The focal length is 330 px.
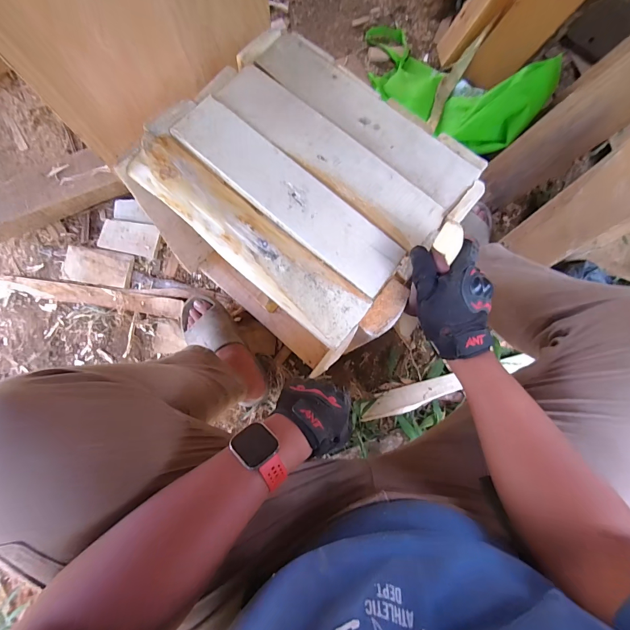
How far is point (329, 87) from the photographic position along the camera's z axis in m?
0.539

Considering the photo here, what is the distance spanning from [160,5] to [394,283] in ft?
1.951

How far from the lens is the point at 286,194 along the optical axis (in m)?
0.487

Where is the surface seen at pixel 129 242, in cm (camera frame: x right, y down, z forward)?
(-48.2, -18.8, 85.8)

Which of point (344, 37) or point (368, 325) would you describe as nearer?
point (368, 325)

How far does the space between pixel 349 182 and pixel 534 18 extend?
760 millimetres

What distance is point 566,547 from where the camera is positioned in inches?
12.54

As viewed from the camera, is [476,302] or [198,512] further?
[476,302]

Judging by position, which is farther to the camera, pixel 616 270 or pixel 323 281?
pixel 616 270

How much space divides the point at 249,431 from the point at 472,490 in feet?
0.899

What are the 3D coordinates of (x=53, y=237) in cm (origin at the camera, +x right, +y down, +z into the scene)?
(-69.2, -20.3, 87.2)

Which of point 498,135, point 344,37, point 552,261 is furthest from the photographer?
point 344,37

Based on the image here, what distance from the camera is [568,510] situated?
1.073 feet

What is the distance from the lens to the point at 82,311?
2.752 feet

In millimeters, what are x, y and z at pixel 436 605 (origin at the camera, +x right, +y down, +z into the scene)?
(91, 218, 248)

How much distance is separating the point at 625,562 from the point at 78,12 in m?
0.948

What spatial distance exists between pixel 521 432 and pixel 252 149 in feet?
1.701

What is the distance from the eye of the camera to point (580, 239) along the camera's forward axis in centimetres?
69.6

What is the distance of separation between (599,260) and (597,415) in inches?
25.28

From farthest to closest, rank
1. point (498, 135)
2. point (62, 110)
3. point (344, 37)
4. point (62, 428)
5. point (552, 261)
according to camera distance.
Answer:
point (344, 37) > point (498, 135) > point (552, 261) > point (62, 110) > point (62, 428)

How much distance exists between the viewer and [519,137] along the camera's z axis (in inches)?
30.73

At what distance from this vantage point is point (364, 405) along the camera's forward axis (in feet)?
2.449

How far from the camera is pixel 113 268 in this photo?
0.843m
